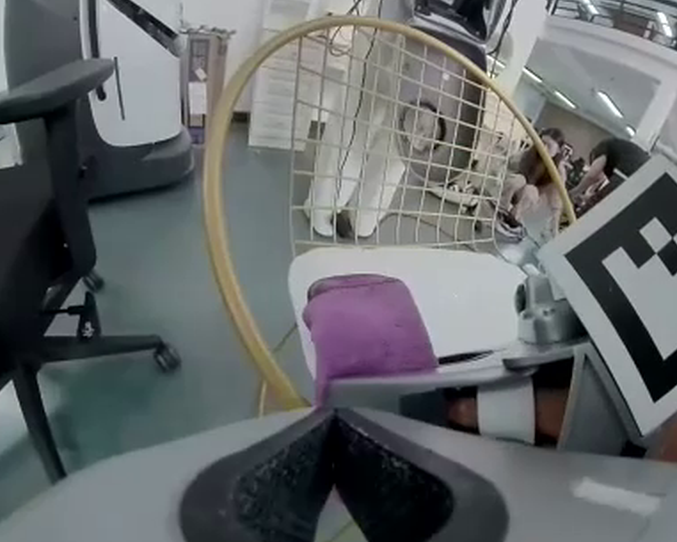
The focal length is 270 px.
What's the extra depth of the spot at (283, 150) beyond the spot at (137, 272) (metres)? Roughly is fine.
Depth difference is 1.00 meters.
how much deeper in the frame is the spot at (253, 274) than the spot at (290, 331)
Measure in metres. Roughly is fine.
It's 0.11 meters farther away.
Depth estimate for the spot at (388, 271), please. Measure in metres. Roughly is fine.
Depth: 0.34 meters.
